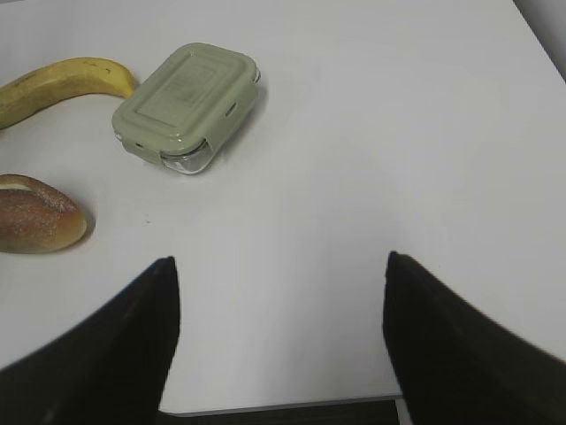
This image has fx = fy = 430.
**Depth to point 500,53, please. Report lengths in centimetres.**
47.8 centimetres.

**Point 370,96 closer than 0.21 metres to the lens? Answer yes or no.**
No

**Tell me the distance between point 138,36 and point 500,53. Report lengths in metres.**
Approximately 0.446 metres.

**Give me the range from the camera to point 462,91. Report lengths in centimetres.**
Its depth is about 45.3 centimetres.

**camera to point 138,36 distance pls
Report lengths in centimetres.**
Roughly 57.9 centimetres from the viewpoint.

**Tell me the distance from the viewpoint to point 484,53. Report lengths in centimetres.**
The camera is 48.1 centimetres from point 484,53.

